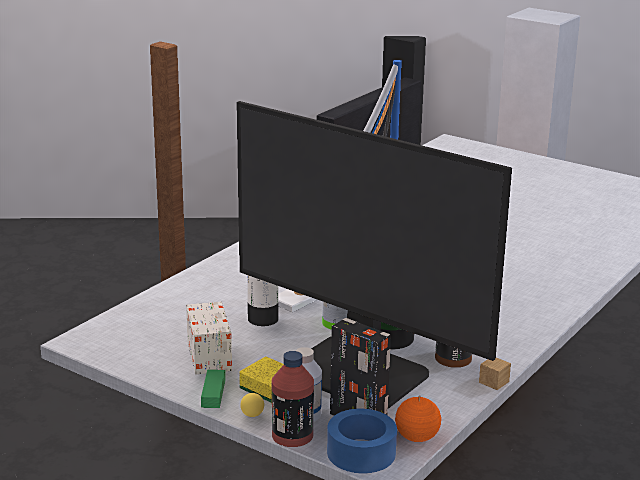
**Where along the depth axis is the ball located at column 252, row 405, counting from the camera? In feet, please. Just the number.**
6

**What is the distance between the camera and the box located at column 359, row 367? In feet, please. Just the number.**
6

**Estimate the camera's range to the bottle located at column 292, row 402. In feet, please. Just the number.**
6

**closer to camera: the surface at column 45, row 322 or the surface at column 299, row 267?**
surface at column 299, row 267

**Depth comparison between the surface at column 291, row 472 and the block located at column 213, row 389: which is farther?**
surface at column 291, row 472

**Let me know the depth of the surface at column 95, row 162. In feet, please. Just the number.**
15

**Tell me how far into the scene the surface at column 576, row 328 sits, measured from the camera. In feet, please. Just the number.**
7

